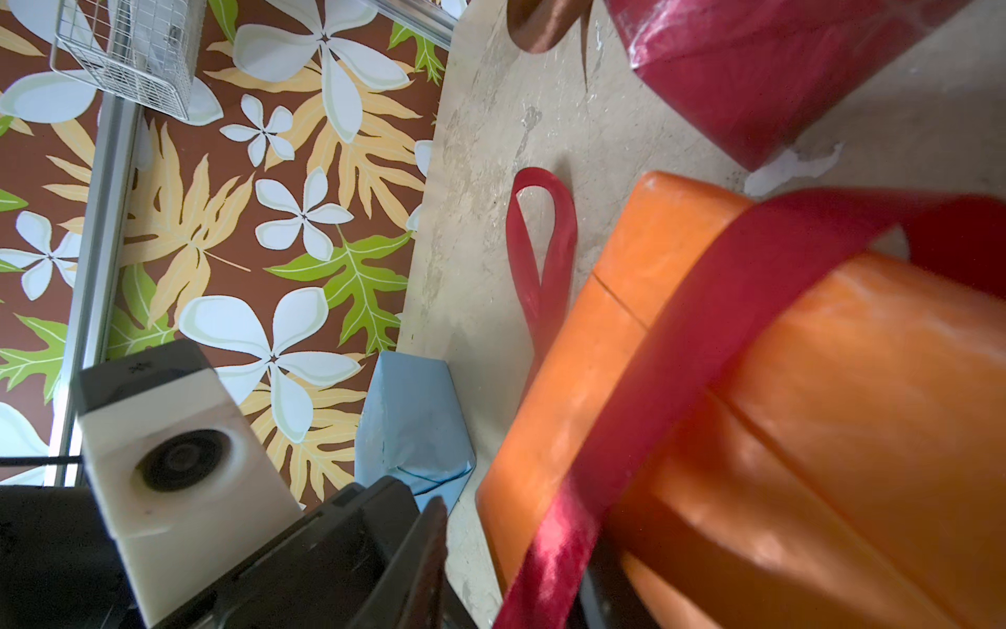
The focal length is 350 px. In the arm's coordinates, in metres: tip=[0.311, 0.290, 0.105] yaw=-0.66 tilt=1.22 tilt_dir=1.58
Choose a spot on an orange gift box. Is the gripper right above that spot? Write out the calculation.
Orange gift box: at (875, 420)
Spot straight below the gripper: (711, 498)
Gap right in the picture ≈ 0.074 m
Gap up in the picture ≈ 0.018 m
Picture right, in the arm's axes = (cos(yaw), sin(yaw)) = (cos(-0.66), sin(-0.66)) = (0.790, -0.613)
Picture up, in the arm's axes = (-sin(yaw), cos(yaw)) = (0.613, 0.790)
Move = gap right × picture right + gap up × picture up = 0.074 × (0.790, -0.613) + 0.018 × (0.613, 0.790) = (0.069, -0.031) m
New position = tip + move = (0.311, 0.290) + (0.069, -0.031) = (0.380, 0.259) m
Distance to move = √(0.069² + (-0.031)²) = 0.076 m
Lined up (within 0.02 m)? 0.076 ≥ 0.02, so no
